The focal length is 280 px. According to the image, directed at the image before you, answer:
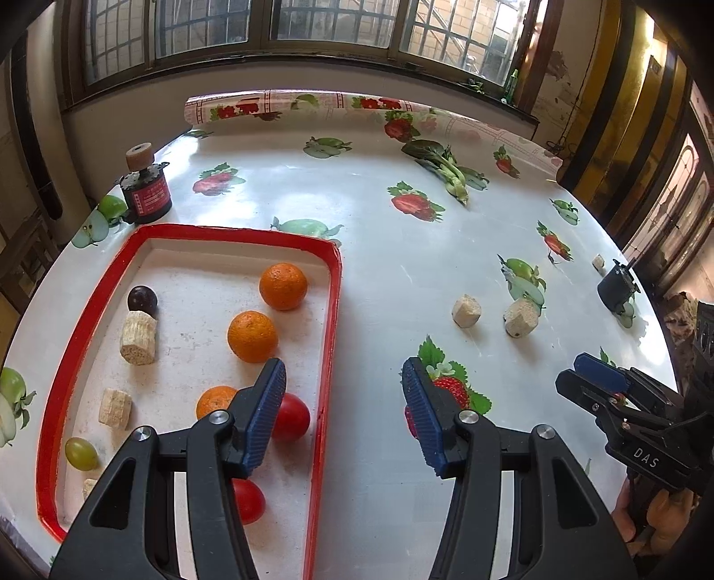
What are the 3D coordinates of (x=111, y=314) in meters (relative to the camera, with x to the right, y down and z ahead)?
(-0.207, 0.019, 0.181)

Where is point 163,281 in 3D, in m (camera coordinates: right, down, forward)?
(-0.165, -0.010, 0.214)

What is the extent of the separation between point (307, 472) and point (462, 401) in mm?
124

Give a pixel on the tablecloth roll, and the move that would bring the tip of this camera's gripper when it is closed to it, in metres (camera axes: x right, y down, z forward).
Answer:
(285,104), offset (-0.096, -0.352, 0.248)

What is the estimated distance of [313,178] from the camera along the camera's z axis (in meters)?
0.347

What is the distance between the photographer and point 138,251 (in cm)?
21.6

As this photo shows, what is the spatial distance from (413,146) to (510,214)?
21.2cm

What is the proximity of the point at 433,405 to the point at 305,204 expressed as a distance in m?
0.275

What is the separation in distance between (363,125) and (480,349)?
455 mm

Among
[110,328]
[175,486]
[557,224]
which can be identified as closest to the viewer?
[175,486]

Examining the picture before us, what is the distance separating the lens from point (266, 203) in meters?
0.302

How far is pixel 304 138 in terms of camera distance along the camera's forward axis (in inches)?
17.27

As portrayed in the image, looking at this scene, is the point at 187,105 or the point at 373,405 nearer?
the point at 373,405

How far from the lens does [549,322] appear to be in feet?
0.811

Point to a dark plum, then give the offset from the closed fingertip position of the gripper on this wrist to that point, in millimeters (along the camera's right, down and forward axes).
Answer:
(143,299), offset (-158, -30, 46)

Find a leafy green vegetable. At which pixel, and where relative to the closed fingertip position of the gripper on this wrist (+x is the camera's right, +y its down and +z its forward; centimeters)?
(446, 169), offset (16.8, -23.3, 26.0)

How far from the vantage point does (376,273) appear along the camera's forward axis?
25.4cm

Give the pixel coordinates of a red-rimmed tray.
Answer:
(332, 285)

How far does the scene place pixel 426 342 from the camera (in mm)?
215

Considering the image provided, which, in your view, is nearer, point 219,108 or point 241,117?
point 219,108

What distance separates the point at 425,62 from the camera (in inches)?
35.22

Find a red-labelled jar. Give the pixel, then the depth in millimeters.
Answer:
(147, 193), 240 millimeters

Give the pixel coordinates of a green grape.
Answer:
[81, 453]
